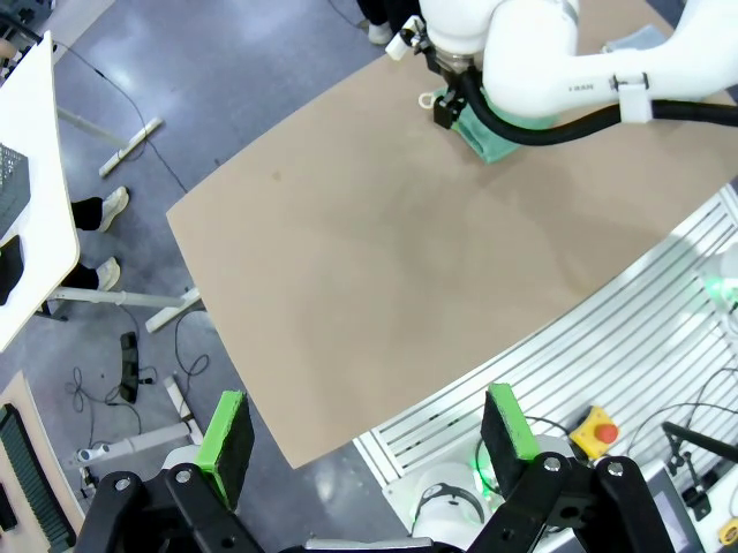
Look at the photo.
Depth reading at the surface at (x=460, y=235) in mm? 697mm
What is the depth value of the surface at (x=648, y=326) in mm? 730mm
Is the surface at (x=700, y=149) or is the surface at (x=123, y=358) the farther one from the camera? the surface at (x=123, y=358)
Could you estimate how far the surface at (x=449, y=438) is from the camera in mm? 797mm
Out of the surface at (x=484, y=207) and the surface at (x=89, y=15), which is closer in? the surface at (x=484, y=207)
